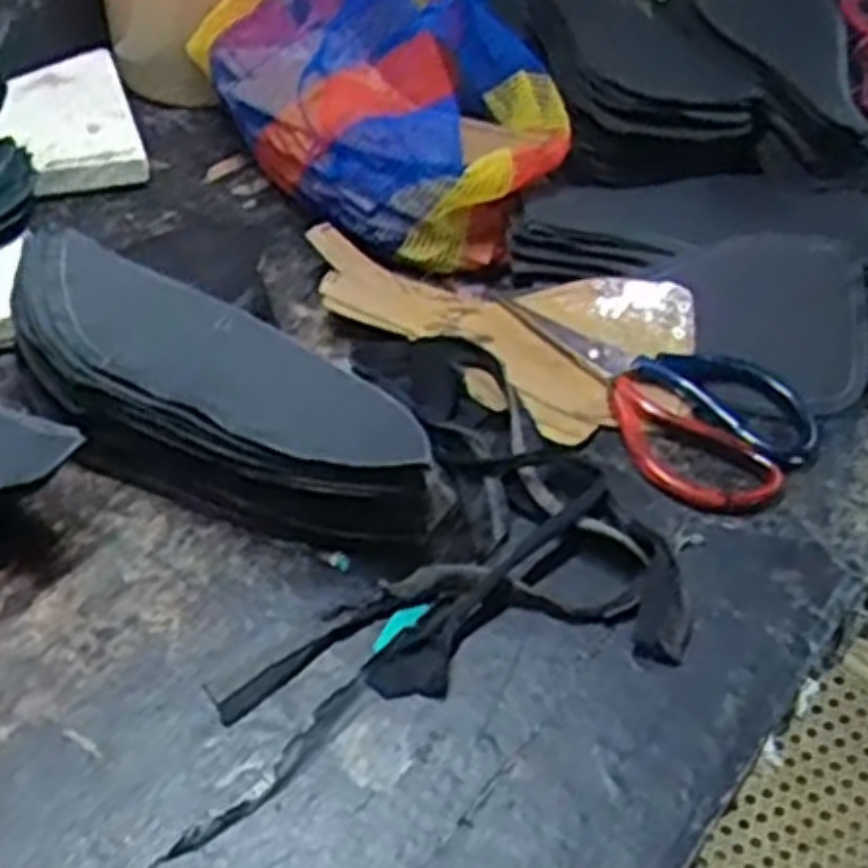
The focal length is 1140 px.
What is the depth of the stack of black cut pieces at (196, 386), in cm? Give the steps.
Edges: (11, 311), (433, 511)
Physical span ≈ 22.0 cm
Apparent span = √((433 − 11)² + (511 − 311)²) = 467 px
Distance = focal length × physical span / apparent span = 1140 × 22.0 / 467 = 53.7 cm
